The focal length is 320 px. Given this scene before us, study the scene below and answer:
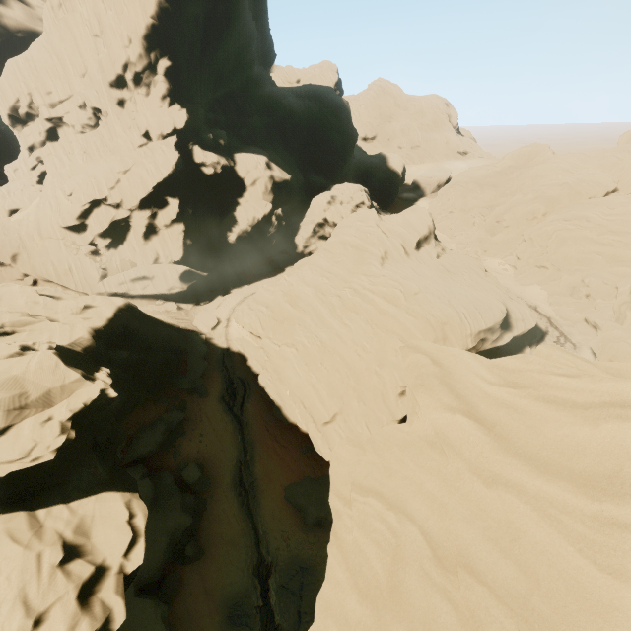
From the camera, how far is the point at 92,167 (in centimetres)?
4669

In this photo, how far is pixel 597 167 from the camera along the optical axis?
51.0 metres

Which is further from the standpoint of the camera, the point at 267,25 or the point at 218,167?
the point at 267,25

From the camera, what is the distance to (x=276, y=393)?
33.5m

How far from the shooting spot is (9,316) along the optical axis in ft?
68.6

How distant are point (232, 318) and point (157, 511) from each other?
24518 millimetres

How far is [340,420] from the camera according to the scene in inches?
1078

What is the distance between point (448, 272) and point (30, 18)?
379 feet

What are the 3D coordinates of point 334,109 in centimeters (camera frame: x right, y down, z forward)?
(409, -4370, 6706)

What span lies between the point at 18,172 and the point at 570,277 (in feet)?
316

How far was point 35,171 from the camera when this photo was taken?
57.8m

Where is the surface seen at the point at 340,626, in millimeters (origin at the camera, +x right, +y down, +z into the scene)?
(623, 7706, 7816)

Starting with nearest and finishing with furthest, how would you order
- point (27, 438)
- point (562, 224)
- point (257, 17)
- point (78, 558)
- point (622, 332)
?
point (78, 558) → point (27, 438) → point (622, 332) → point (562, 224) → point (257, 17)

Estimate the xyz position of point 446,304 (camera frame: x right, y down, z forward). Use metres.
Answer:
(12.28, -1.07, 29.66)

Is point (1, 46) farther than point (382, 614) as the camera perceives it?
Yes

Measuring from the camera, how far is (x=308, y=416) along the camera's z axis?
27203 mm

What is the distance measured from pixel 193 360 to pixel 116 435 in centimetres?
1663

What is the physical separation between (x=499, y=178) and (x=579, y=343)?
126 ft

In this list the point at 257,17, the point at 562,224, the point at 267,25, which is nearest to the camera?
the point at 562,224

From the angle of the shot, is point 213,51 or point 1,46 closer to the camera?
point 213,51

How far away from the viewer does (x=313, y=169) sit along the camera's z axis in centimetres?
6506

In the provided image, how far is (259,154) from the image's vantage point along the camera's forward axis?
52.7 meters

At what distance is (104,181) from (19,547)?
45.9m
